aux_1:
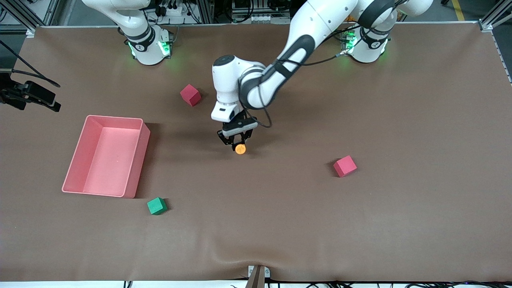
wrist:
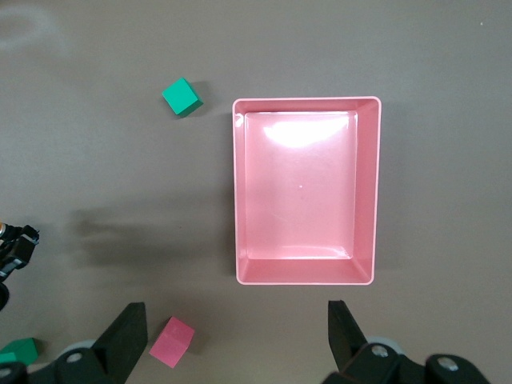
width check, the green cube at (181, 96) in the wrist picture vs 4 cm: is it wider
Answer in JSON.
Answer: {"result": true}
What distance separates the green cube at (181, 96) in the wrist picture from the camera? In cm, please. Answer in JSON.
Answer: {"result_cm": 56.2}
